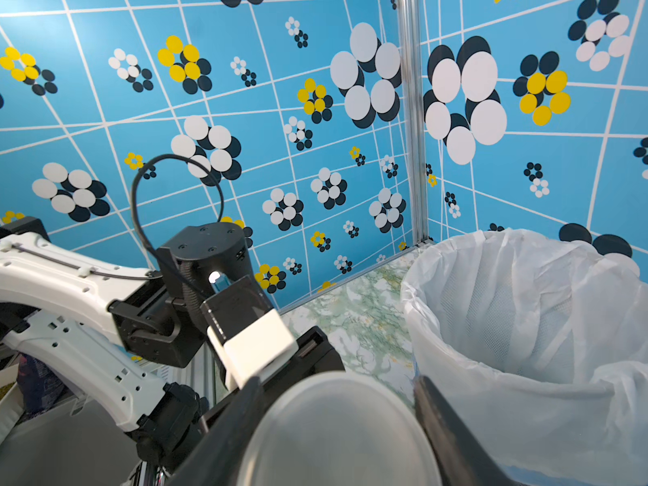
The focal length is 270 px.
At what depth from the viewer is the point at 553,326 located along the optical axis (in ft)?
1.23

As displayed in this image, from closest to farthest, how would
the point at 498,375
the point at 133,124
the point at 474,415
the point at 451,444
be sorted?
the point at 451,444 < the point at 498,375 < the point at 474,415 < the point at 133,124

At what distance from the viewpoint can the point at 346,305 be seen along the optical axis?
721mm

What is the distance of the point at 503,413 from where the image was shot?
9.22 inches

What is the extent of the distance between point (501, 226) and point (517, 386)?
551 mm

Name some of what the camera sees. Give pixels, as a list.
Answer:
- clear round lid (342, 438)

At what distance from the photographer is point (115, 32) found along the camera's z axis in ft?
1.60

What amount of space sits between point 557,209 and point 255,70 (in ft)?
2.25

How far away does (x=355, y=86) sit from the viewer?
2.250 feet

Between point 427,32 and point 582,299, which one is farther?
point 427,32

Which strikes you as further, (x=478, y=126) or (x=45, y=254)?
(x=478, y=126)

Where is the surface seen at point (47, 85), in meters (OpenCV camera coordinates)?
(-0.479, -0.255, 0.478)

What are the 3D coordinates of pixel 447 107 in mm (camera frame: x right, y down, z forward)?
(316, -322, 678)

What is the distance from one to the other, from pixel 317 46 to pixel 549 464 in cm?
73.9

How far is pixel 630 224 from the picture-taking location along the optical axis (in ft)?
1.45

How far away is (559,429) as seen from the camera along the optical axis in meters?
0.21

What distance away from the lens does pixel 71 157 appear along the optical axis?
1.724ft

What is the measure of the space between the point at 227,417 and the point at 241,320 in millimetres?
63
